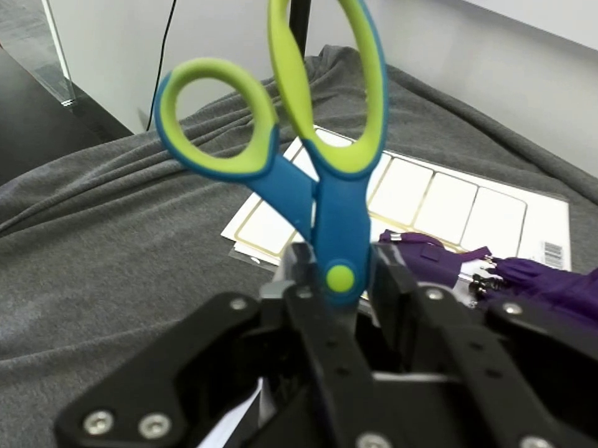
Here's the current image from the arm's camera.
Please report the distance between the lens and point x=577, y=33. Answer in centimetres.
Roughly 52.3 centimetres.

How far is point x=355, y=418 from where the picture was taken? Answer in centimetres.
About 7.4 centimetres from the camera.

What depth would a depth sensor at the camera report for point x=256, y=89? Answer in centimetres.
Looks like 15.8 centimetres.

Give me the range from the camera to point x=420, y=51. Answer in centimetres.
The camera is 67.2 centimetres from point x=420, y=51.

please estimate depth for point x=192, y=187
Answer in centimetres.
49.8 centimetres from the camera.

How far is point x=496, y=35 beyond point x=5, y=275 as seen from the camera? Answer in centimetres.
Roughly 19.7 centimetres.

